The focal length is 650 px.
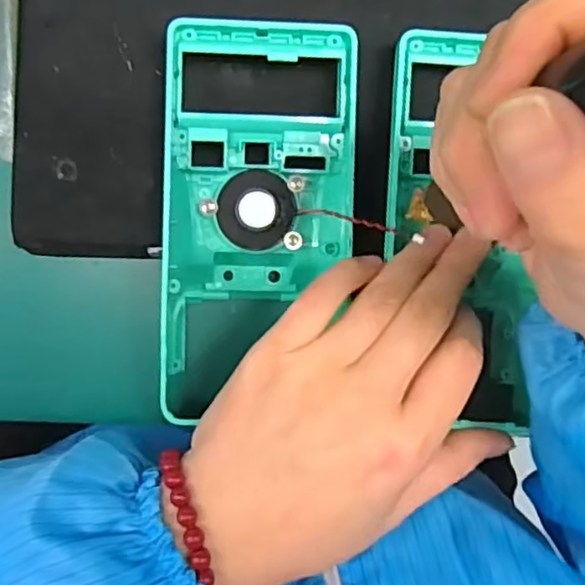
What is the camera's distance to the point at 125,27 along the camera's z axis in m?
0.275

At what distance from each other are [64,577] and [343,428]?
0.111 metres

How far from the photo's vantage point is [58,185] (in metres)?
0.277

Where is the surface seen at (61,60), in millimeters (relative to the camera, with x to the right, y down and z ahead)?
(-103, -103, 273)

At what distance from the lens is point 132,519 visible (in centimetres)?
24.6

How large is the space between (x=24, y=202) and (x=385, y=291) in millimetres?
165

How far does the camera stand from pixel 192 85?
28.1cm

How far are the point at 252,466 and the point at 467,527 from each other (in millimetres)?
99

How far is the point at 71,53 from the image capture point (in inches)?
10.77

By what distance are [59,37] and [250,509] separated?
214mm

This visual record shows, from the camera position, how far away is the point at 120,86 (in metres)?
0.276

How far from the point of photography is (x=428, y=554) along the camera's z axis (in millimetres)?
278

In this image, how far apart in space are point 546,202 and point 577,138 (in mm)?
13

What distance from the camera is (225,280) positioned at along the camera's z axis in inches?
12.11

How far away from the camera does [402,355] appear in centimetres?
25.2

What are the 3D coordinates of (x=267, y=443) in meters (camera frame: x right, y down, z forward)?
(-0.011, 0.055, 0.244)

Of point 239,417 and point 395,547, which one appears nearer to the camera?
point 239,417

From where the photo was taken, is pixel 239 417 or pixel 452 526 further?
pixel 452 526

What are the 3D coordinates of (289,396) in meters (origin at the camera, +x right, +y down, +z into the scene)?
(-0.003, 0.038, 0.245)

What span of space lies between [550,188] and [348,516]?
0.155 m

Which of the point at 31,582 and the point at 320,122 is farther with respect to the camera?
the point at 320,122
